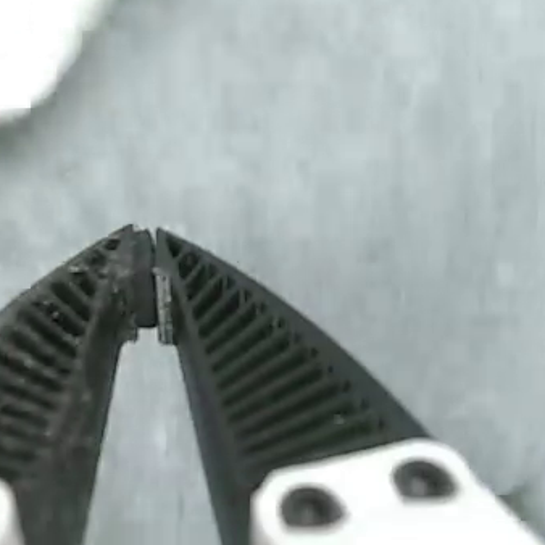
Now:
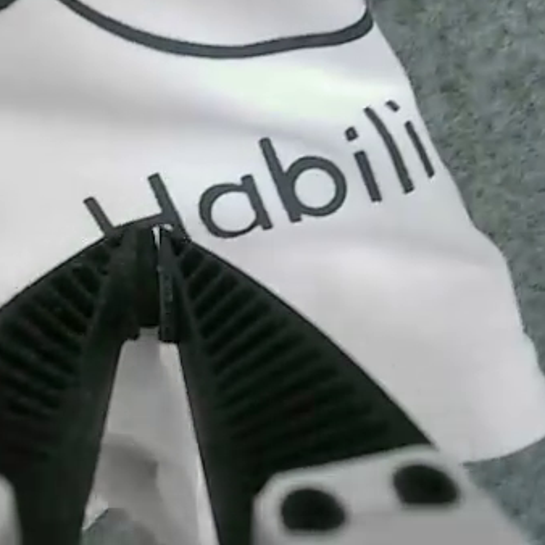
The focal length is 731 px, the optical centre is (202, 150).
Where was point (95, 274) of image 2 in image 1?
on the gripper
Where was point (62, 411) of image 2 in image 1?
on the gripper
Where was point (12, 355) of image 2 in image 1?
on the gripper
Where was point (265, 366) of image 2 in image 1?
on the gripper
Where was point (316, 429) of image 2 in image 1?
on the gripper
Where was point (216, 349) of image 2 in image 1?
on the gripper
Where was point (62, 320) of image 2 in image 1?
on the gripper
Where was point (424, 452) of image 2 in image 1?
on the gripper
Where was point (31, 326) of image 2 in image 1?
on the gripper
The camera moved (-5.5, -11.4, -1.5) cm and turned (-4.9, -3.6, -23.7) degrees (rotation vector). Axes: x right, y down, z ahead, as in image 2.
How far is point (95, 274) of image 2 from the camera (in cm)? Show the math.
In image 1: it moves with the camera, so can't triangulate
Depth by eye ~ 11.7 cm
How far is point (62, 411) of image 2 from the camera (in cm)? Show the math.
In image 1: it moves with the camera, so can't triangulate
Depth by eye ~ 9.0 cm
